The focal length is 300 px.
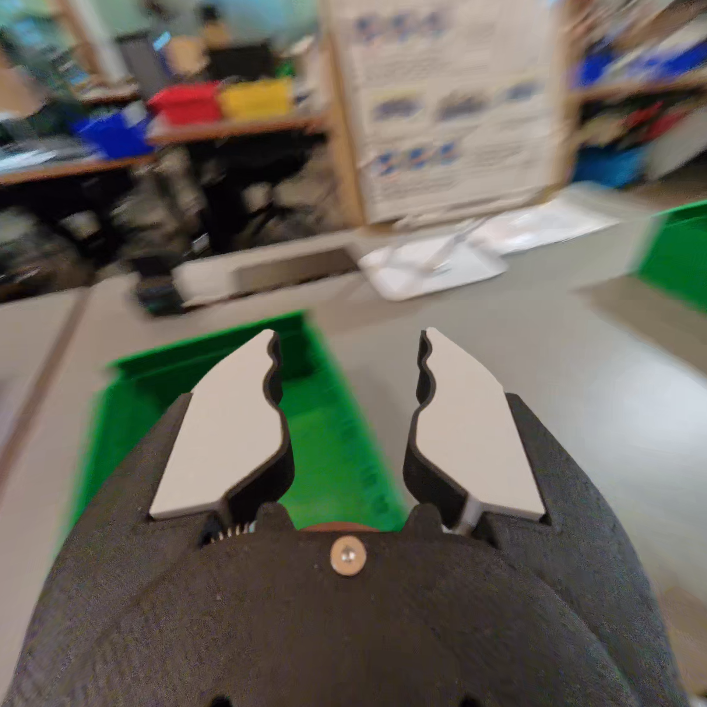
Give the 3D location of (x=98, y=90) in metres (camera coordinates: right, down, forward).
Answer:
(-2.175, -2.247, 2.530)

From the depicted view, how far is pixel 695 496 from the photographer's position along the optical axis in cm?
27.8

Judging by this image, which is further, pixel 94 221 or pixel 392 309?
pixel 94 221

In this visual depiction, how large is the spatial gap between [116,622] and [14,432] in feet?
1.691

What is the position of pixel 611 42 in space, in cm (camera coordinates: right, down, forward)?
(178.9, -215.6, 205.4)

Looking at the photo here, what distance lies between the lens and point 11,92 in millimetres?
1187

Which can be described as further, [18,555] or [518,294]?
[518,294]

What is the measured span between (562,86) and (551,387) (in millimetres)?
405

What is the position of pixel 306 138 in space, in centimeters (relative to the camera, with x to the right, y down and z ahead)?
(-26.3, -119.6, 164.8)

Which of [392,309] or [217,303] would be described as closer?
[392,309]

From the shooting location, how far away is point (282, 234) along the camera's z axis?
226.8 cm

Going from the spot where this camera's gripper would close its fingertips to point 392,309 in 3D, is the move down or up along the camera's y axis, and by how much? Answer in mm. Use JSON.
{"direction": "up", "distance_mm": 63}

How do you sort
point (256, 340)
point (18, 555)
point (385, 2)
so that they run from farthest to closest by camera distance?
point (385, 2), point (18, 555), point (256, 340)

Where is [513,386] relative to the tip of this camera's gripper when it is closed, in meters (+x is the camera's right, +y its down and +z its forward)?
(0.203, 0.051, 0.232)

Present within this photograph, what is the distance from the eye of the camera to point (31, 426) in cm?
37.7

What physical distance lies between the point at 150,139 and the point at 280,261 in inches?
45.87

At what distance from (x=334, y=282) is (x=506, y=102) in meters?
0.349

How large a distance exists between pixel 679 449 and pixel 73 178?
2.070 metres

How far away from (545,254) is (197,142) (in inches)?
64.39

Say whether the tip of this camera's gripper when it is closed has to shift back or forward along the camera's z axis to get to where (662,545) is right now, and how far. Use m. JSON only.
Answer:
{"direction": "forward", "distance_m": 0.110}

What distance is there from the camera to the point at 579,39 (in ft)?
6.670

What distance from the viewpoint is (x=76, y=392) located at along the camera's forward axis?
410 millimetres

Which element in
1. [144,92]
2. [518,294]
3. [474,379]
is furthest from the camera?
[144,92]

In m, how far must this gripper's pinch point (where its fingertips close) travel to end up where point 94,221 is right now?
2.053

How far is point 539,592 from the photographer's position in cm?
4.5

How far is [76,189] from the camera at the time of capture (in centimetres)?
132.9

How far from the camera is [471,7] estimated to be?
13.75 inches
